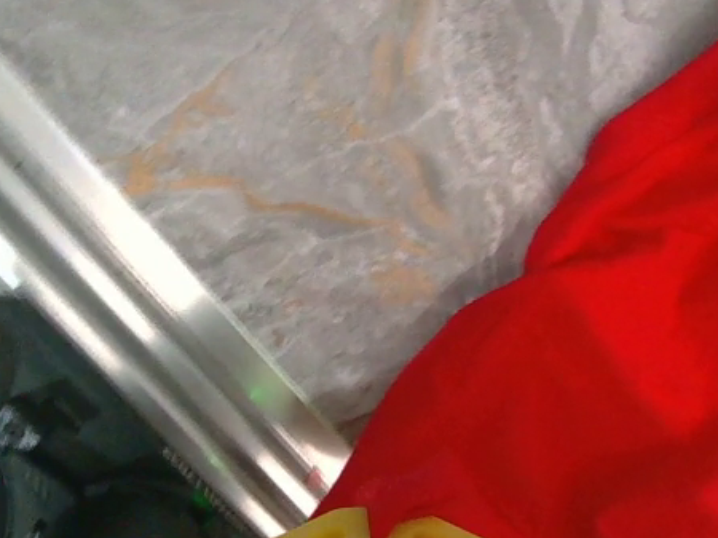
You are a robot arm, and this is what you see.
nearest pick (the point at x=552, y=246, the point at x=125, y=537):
the point at x=125, y=537
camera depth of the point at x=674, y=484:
218 mm
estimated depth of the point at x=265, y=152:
213 mm
